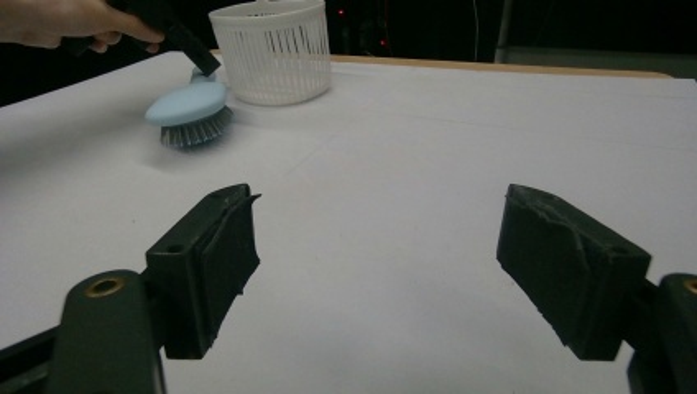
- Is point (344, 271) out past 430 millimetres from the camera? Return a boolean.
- False
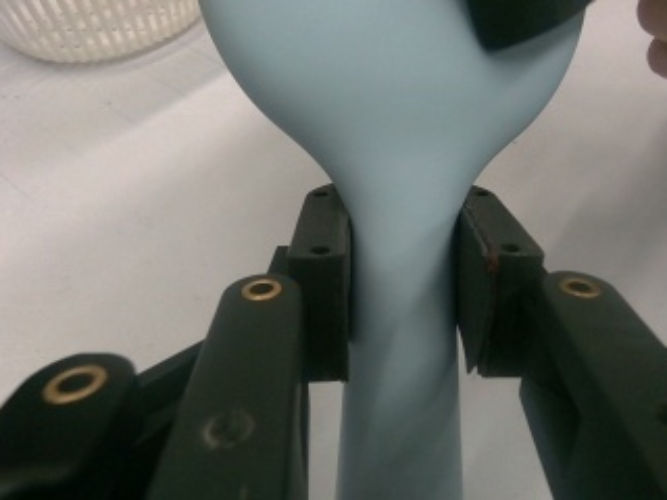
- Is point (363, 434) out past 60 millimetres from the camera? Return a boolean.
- True
